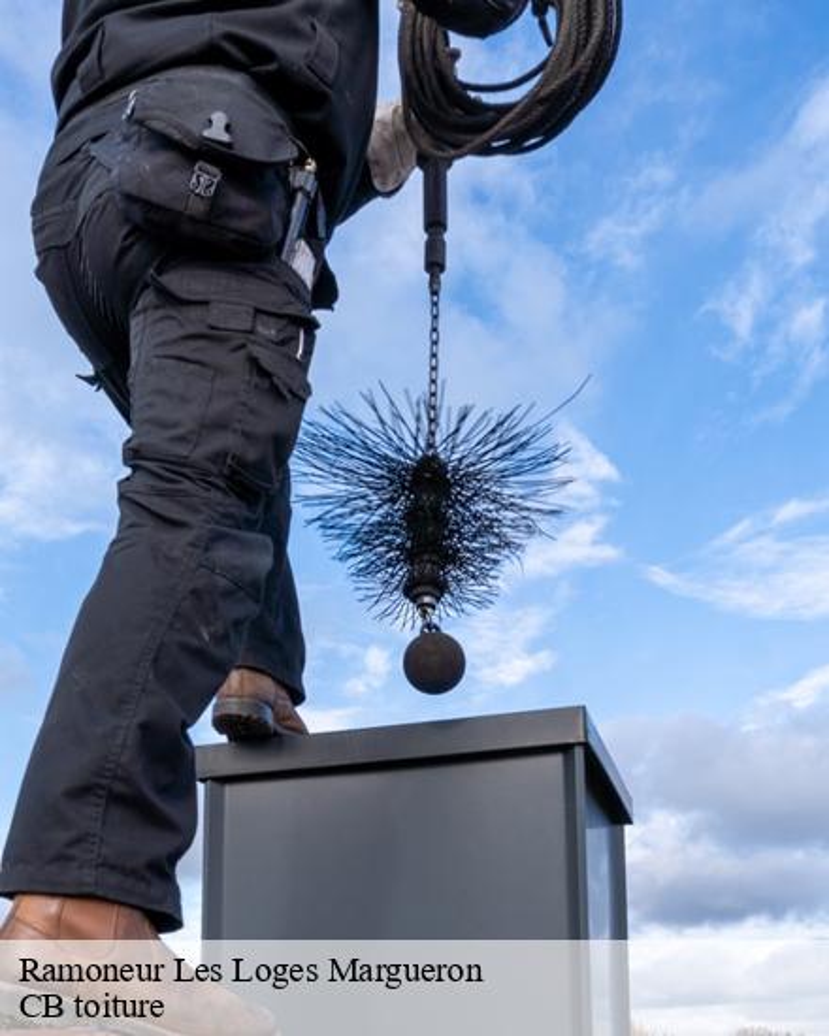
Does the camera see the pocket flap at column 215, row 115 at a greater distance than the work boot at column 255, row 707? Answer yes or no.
No

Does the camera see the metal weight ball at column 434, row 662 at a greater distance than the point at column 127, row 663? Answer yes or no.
Yes

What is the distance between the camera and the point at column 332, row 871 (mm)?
I'd say 3034 millimeters.

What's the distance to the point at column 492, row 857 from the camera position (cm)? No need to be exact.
It's roughly 294 centimeters from the lens.

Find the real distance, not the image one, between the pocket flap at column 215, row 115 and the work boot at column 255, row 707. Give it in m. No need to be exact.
It comes to 0.86 meters.

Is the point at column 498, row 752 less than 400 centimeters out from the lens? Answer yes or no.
Yes

